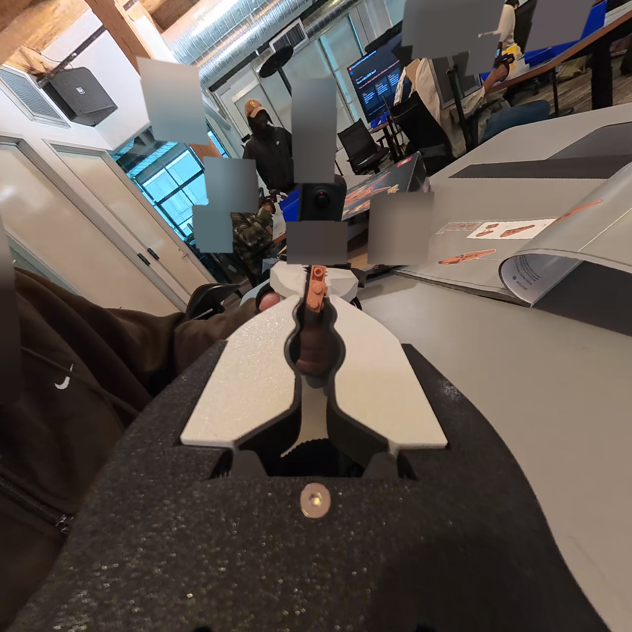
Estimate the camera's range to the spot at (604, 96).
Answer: 162 cm
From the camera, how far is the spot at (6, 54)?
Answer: 215 cm
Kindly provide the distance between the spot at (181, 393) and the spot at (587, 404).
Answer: 21 cm
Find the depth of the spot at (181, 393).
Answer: 7 cm
